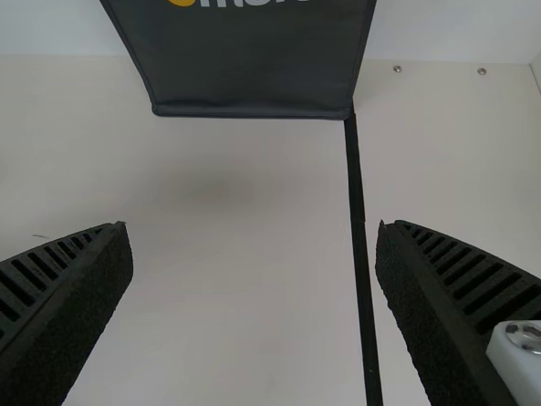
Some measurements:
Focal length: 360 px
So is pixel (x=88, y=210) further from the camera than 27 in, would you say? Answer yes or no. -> No
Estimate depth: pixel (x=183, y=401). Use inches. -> Approximately 15.0 in
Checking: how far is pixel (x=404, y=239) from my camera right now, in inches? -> Approximately 3.9 in
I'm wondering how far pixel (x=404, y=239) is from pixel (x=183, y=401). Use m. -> Approximately 0.372 m
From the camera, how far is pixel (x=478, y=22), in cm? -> Approximately 52.6 cm
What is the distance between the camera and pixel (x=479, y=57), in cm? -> Approximately 58.0 cm
